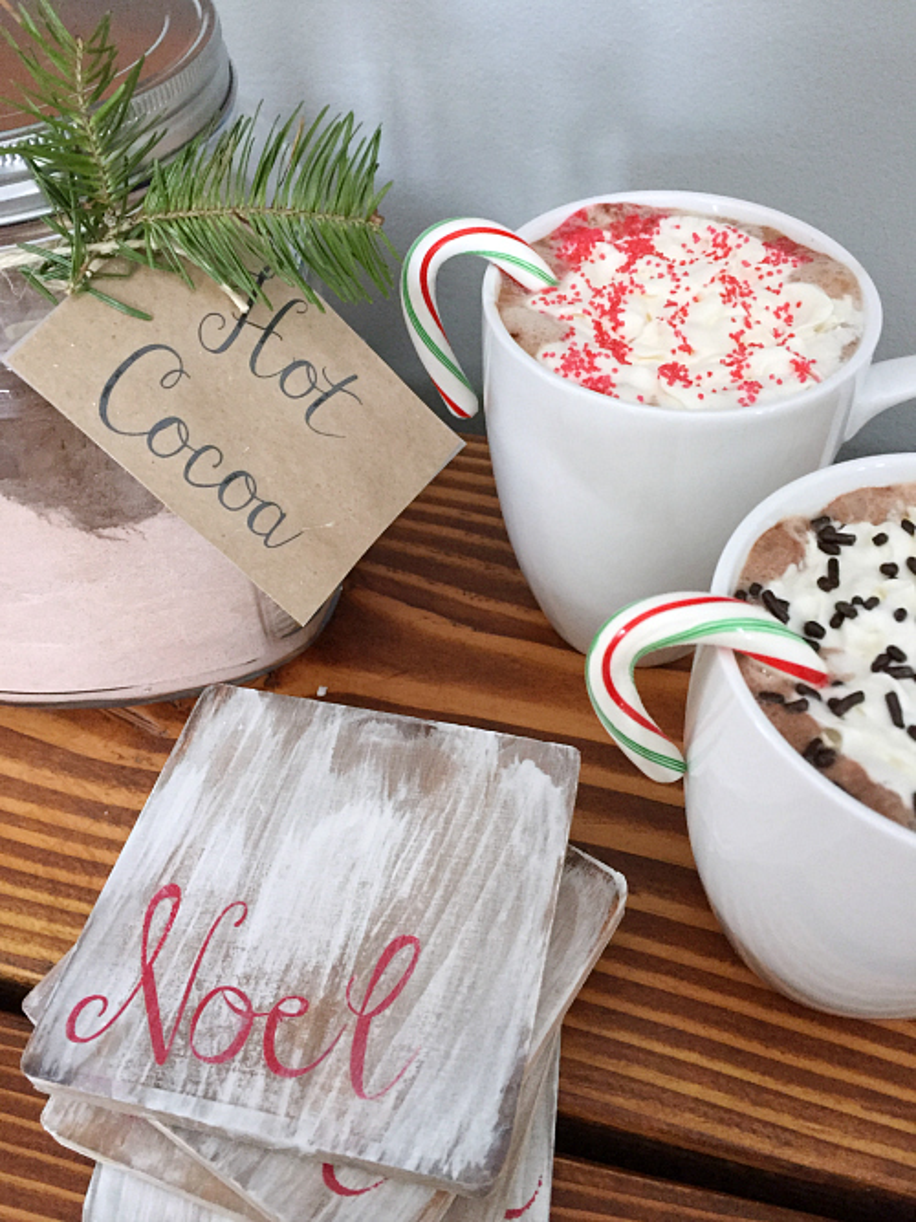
The white washed coaster at (332,929) to the spot at (830,662), how far (inches)? Reply in plain English.
Answer: The distance is about 4.6 inches.
What's the z-distance of the candy cane at (665,634) from the camera (inches)? Reply in plain English.
Answer: The depth is 11.5 inches.
What's the distance from my viewpoint to the white washed coaster at (332,929) (inches)? Reply in plain English.
Answer: 12.4 inches.
How far is the spot at (32,590) from where the picture was taken (inches)? Reply in plain English.
Answer: 13.7 inches, roughly.
If I'm looking through this camera, how far away is the spot at (392,638) (inches)? Reply in plain English.
Answer: About 16.0 inches.
distance camera the spot at (343,907)
[inches] Reply in plain English.
Answer: It's about 12.5 inches away.
Checking: how far is the spot at (830,662) from my camera right now (inches)? Reply in plain English.
Answer: Maybe 11.9 inches.
